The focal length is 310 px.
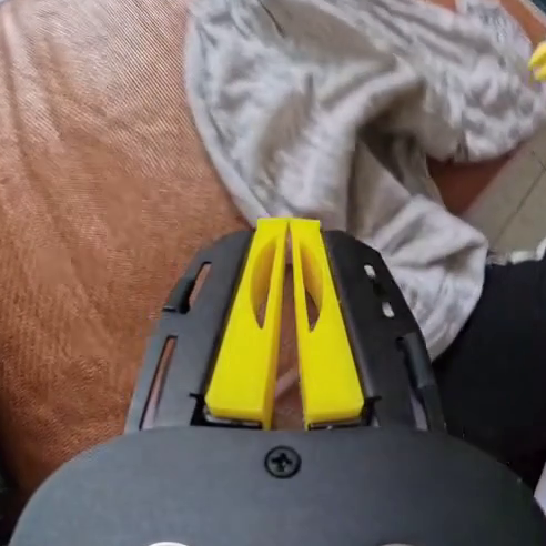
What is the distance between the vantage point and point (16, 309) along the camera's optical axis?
581mm

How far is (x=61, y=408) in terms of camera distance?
22.82 inches

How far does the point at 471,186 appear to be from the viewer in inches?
28.58

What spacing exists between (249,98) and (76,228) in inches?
19.12

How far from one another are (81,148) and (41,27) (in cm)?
58.3

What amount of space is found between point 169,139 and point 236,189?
22.5 cm

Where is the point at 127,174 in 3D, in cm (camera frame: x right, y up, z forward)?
(-33.4, 21.1, 64.0)

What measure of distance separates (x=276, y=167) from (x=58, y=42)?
2.724ft

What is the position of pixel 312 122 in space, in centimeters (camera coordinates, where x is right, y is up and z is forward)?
(8.4, 32.2, 61.6)

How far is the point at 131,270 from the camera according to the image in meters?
0.620

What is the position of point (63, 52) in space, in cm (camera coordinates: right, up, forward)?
(-64.6, 62.1, 65.5)

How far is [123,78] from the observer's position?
0.663m

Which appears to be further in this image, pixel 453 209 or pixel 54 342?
pixel 453 209

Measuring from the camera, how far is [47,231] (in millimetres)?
609

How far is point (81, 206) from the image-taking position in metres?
0.624

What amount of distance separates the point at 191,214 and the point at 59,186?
13.50 inches

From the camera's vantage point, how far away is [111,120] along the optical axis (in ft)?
2.130

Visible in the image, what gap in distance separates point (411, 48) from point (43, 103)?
42.47 inches

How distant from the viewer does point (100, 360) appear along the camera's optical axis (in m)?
0.597
